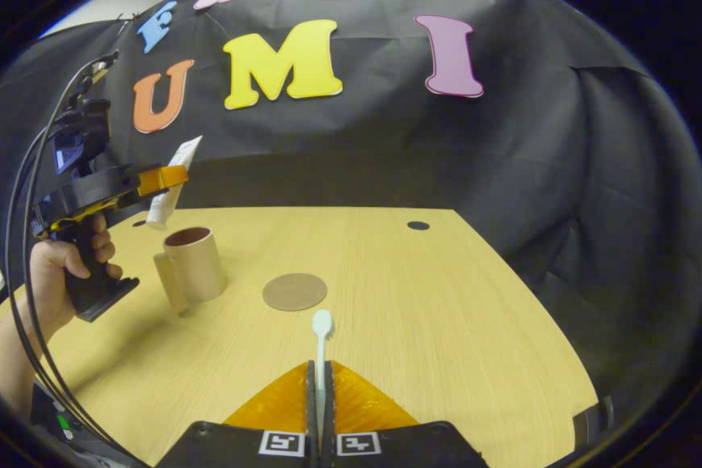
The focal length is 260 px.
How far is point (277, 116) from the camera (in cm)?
65.8
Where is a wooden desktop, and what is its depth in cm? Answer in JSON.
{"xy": [418, 327], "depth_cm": 28.9}
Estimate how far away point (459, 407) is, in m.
0.174
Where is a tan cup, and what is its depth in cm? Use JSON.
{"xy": [195, 264], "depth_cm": 32.8}
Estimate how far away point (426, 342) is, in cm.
26.5
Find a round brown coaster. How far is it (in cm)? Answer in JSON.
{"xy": [294, 292], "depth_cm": 37.6}
